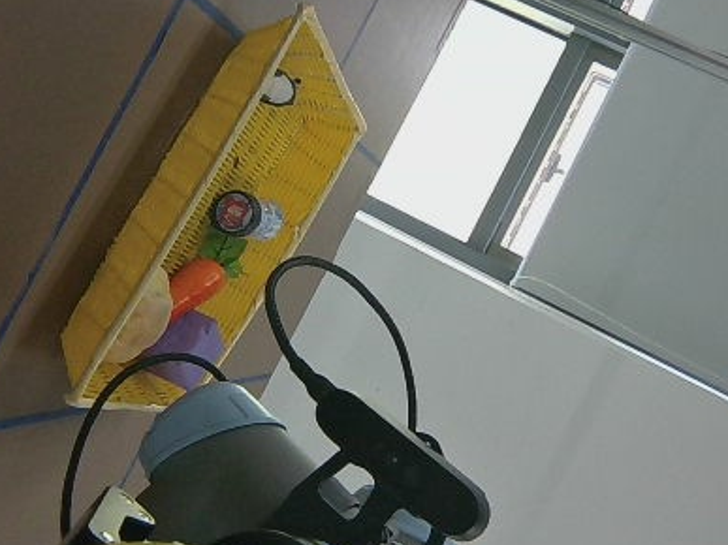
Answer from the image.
In this image, pixel (553, 474) is behind pixel (298, 158) by roughly 147 cm.
Pixel (704, 237) has a depth from the camera of 255 cm.
Measured in 3D, the distance from pixel (553, 474) to pixel (704, 237) is 83 cm.
